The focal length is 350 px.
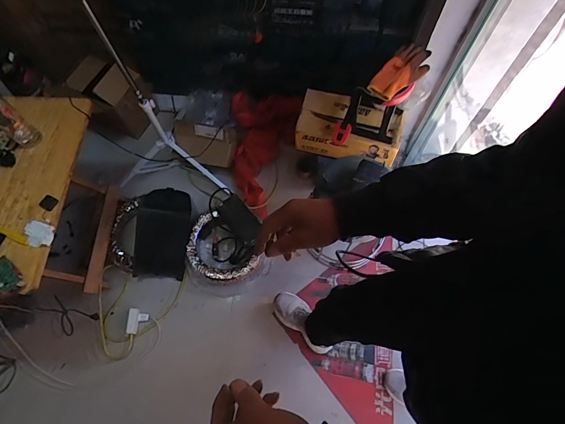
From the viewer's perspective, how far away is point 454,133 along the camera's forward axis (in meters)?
2.02

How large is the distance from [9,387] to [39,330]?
0.696ft

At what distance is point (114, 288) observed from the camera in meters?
1.47

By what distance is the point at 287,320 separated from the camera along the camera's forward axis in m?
1.33

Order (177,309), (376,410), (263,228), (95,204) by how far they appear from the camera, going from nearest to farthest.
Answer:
1. (263,228)
2. (376,410)
3. (177,309)
4. (95,204)

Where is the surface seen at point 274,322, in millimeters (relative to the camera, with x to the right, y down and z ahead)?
(-34, 445, 1421)

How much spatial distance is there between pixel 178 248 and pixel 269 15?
103.4cm

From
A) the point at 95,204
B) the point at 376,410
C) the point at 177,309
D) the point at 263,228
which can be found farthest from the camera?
the point at 95,204

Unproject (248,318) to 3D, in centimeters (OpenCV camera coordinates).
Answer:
(-13.6, 43.2, 142.9)

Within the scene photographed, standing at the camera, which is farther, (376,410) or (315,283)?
(315,283)

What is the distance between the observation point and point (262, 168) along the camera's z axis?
168.7cm

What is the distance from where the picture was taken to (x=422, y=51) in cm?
111.5

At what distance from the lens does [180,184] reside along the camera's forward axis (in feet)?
5.31

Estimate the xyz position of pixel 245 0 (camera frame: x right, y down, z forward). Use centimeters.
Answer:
(-13.8, -78.6, 131.3)

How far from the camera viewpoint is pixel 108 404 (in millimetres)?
1318

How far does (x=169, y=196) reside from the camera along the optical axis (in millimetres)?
1611

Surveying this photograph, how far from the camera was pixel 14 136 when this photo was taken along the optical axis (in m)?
1.09

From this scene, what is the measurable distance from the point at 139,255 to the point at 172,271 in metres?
0.15

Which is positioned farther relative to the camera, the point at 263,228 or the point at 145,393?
the point at 145,393

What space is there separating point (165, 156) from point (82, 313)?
707mm

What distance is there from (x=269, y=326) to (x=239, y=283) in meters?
0.21

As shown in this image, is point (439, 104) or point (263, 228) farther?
point (439, 104)

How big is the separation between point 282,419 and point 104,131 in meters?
1.72
